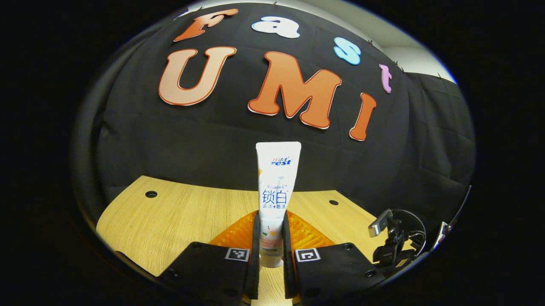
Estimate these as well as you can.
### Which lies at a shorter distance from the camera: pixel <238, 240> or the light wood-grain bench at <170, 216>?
Should be pixel <238, 240>.

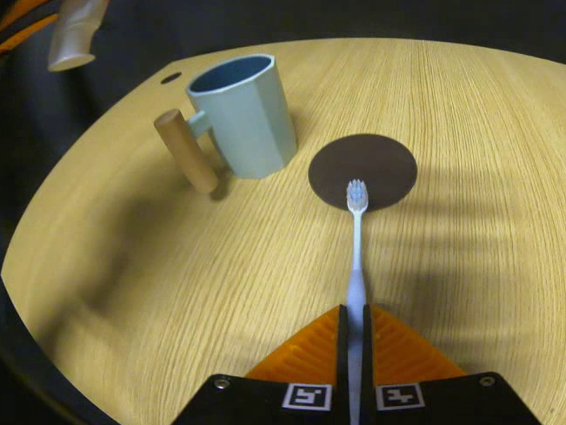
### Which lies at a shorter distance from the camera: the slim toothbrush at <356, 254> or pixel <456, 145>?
Should be the slim toothbrush at <356, 254>.

